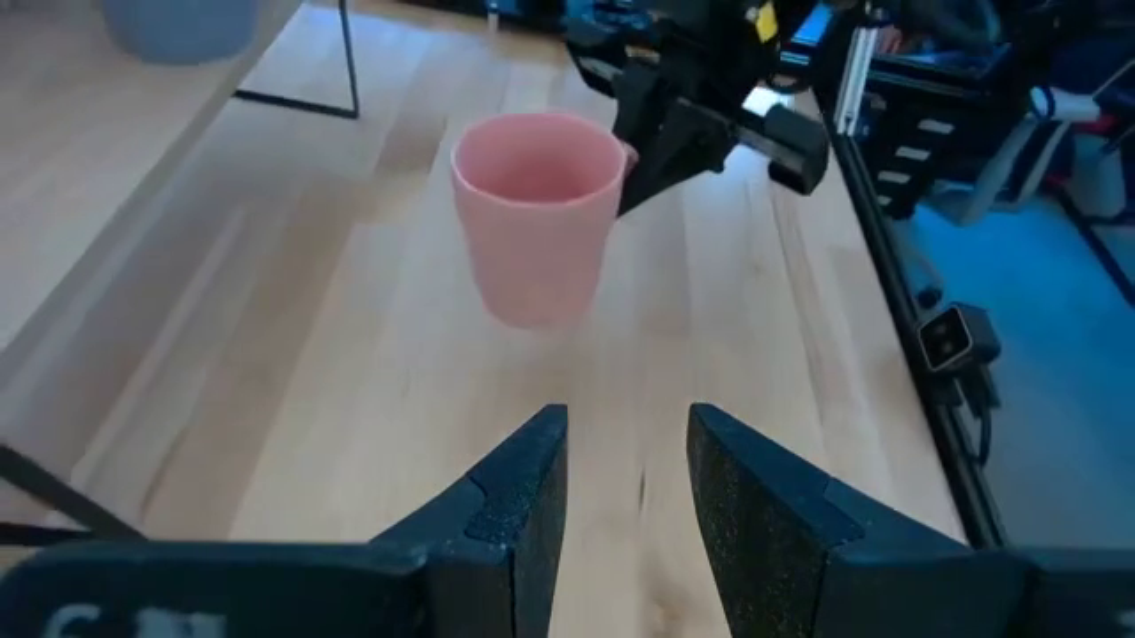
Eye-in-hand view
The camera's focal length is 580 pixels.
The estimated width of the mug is 8.2 cm.
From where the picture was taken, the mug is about 33.8 cm away.
